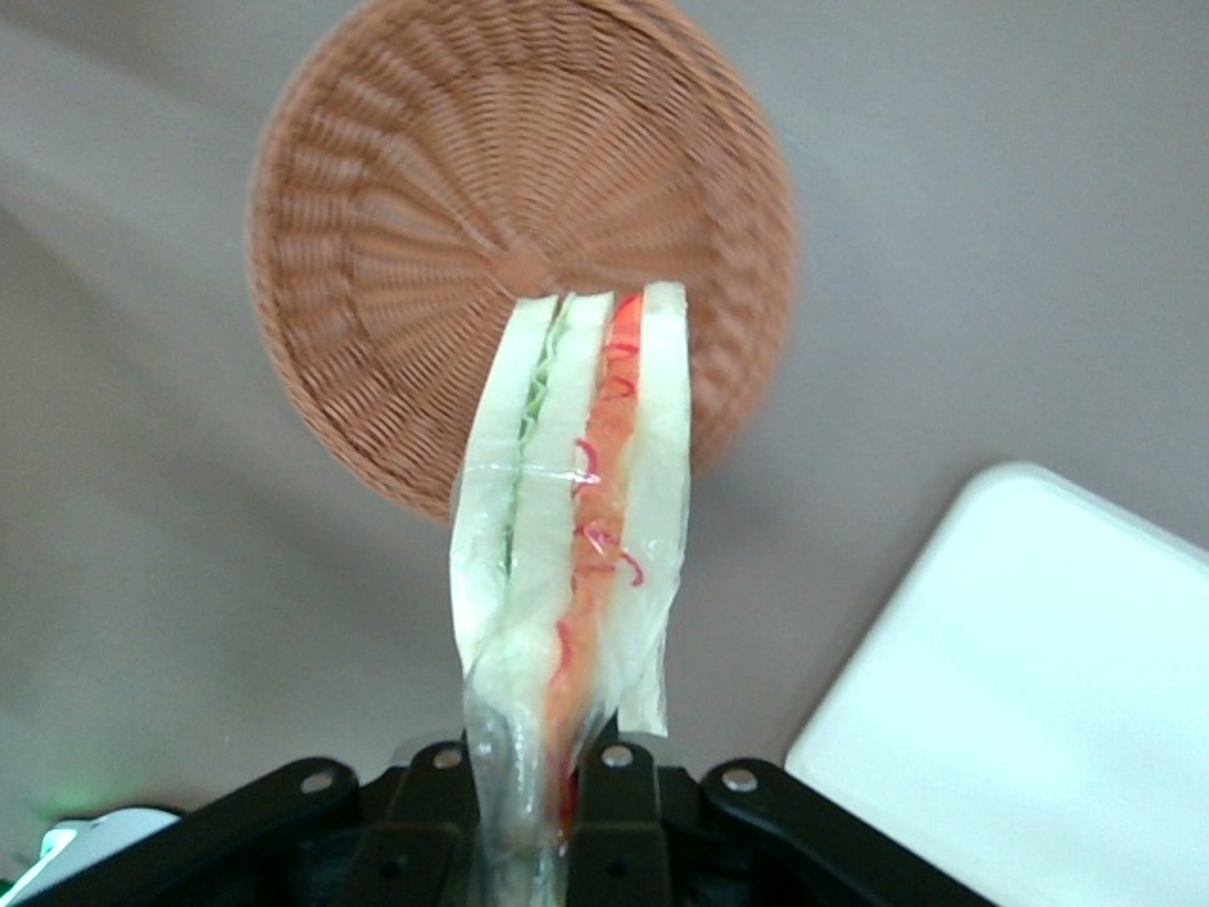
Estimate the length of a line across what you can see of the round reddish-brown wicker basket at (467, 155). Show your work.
Actual span: about 28.9 cm
Edges: (252, 259), (794, 259)
Span in the image = 794 - 252 = 542 px
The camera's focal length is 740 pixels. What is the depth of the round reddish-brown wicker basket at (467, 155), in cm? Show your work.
Distance = focal length * actual span / span in the image = 740 * 28.9 / 542 = 39.5 cm
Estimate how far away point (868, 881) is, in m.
0.088
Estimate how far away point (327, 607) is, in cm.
50.7
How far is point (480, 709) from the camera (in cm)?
12.3
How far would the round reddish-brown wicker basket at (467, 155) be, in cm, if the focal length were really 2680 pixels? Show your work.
Distance = focal length * actual span / span in the image = 2680 * 28.9 / 542 = 142.9 cm
